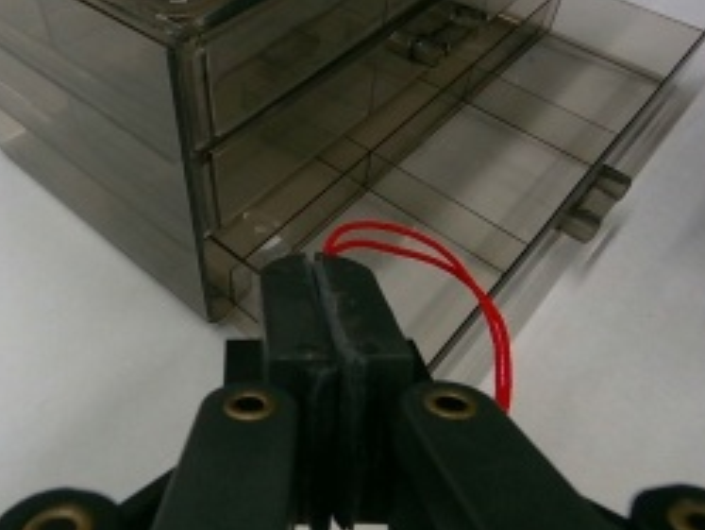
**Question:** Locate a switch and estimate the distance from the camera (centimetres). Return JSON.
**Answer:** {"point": null, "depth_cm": null}

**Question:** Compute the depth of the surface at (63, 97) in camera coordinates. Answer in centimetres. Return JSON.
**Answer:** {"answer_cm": 16.7}

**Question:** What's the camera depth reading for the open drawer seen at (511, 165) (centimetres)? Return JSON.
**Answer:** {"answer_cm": 26.3}

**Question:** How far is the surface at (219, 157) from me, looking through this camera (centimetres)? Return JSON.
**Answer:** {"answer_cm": 15.4}

